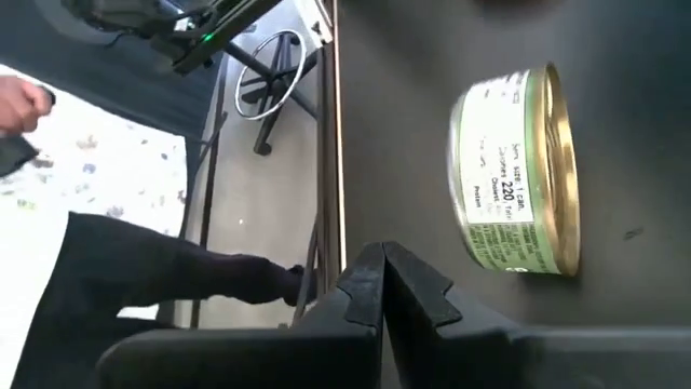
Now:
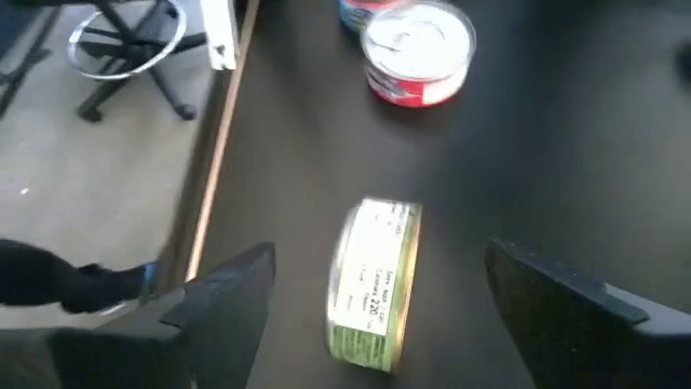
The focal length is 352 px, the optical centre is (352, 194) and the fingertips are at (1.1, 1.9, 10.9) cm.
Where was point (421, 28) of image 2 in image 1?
out of view
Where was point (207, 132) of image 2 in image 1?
[325, 114]
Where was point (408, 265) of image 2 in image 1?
[540, 132]
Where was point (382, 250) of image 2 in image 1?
[502, 121]
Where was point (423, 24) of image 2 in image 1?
out of view
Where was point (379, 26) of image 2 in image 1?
out of view
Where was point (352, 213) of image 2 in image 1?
[459, 104]
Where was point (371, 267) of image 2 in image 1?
[492, 147]
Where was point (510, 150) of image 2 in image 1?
out of view
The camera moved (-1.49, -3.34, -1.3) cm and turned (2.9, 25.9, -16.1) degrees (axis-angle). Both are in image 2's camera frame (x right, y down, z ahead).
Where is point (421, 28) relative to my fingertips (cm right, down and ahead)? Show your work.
In image 1: out of view, so can't triangulate
Estimated depth ~ 27.2 cm
Right of the camera = (x - centre x) * depth / focal length = (421 - 352) * 27.2 / 352 = 5.3 cm
Down from the camera = (y - centre y) * depth / focal length = (28 - 194) * 27.2 / 352 = -12.8 cm
Offset = (right, down, depth) - fingertips = (5.3, -12.8, 27.2) - (1.1, 1.9, 10.9) = (4.2, -14.7, 16.3) cm
Between the fingers? no
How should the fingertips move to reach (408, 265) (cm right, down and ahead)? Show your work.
In image 1: (540, 132)
Lens distortion: small
With the camera's turn undone = (540, 132) rotated by (-2.9, -25.9, 16.1) degrees = (373, 184)
Parallax in y = 184 - 265 = -81 px
Pixels from centre = 184 - 194 = -10 px
Depth = (focal length * move down - pixels from centre * move ahead) / parallax = (352 * (-3.34) - (-10) * (-1.3)) / (-81) = (-1175.68 - 13) / (-81) = -1188.68 / (-81) = 14.7 cm
Right of the camera = (x - centre x) * depth / focal length = (408 - 352) * 14.7 / 352 = 2.3 cm
Down from the camera = (y - centre y) * depth / focal length = (265 - 194) * 14.7 / 352 = 3.0 cm
Offset = (right, down, depth) - fingertips = (2.3, 3.0, 14.7) - (1.1, 1.9, 10.9) = (1.2, 1.1, 3.8) cm
Between the fingers? no
